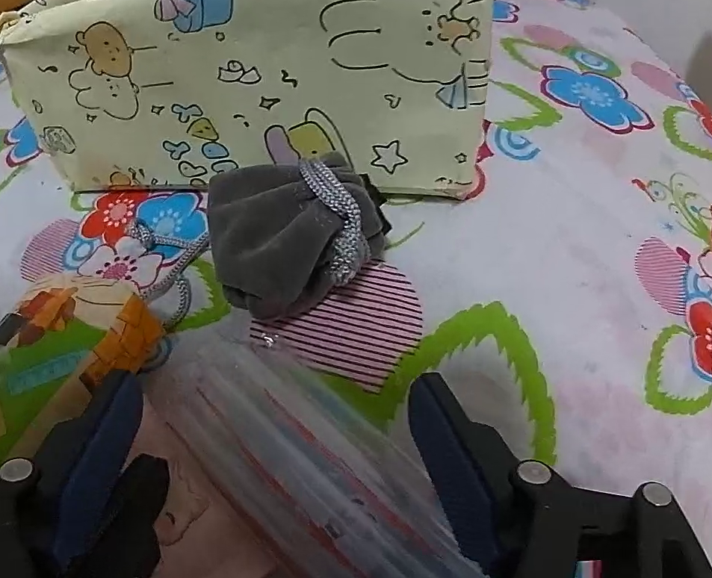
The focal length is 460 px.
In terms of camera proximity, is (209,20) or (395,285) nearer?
(209,20)

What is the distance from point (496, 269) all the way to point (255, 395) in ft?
0.332

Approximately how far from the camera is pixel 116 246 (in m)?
0.177

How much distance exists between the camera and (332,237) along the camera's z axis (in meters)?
0.138

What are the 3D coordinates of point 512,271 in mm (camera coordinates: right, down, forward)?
(59, -6, 166)

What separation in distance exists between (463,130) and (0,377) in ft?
0.566

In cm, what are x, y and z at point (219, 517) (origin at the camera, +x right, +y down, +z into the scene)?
(-3.3, 5.9, 10.4)

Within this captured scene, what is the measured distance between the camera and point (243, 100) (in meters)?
0.151

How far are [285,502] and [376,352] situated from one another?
0.062 metres

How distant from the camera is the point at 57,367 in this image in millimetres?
105

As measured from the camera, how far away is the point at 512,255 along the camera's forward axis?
0.560 feet

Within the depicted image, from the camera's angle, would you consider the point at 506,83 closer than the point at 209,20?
No

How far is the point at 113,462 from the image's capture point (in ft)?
0.275

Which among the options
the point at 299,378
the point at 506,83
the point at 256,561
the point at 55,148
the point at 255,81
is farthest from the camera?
the point at 506,83

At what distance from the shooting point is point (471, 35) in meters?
0.127

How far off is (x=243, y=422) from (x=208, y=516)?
0.092 ft

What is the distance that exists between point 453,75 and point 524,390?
0.341ft

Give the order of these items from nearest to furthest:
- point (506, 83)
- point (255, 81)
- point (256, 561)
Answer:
point (256, 561) → point (255, 81) → point (506, 83)

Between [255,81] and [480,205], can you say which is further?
[480,205]

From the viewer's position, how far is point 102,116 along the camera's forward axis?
15.4 centimetres

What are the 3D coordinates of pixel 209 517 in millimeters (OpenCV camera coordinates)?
(-35, 60, 104)

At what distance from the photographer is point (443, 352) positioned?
5.76 inches

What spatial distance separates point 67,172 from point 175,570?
0.183 metres
